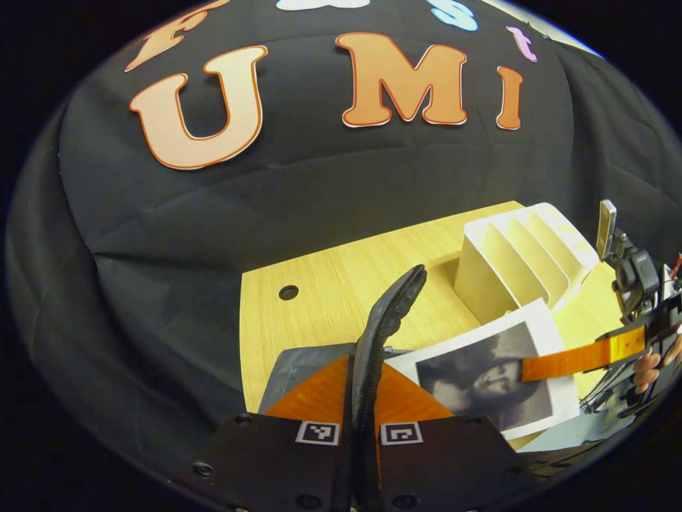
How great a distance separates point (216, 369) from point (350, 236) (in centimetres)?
76.0

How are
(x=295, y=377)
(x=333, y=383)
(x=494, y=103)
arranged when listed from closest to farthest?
(x=333, y=383) → (x=295, y=377) → (x=494, y=103)

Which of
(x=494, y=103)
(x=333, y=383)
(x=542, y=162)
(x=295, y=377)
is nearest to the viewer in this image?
(x=333, y=383)

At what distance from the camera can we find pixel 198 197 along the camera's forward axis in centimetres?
51.2

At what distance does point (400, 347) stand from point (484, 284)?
23.0cm

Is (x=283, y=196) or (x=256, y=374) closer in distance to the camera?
(x=256, y=374)

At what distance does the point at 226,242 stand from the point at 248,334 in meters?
0.299

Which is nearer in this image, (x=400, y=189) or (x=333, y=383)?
(x=333, y=383)

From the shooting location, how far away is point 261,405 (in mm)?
363

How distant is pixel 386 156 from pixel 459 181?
310 millimetres

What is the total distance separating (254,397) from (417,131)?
820 mm

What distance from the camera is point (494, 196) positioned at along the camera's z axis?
80.2 centimetres

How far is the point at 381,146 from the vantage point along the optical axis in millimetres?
550

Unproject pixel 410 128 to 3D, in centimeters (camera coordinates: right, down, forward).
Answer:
(17.5, -38.5, 52.0)

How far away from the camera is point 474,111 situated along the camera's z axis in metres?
0.503

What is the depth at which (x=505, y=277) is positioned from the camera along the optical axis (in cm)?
43.7

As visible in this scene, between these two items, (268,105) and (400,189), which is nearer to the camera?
(268,105)

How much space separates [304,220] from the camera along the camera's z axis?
2.161ft

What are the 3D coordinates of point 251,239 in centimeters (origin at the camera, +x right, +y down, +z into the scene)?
(-26.0, -5.4, 64.9)

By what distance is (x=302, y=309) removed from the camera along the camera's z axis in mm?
576

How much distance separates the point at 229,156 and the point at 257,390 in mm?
590

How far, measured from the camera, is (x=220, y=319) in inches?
29.46

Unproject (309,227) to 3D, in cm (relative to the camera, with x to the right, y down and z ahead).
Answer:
(-9.2, -9.3, 68.2)
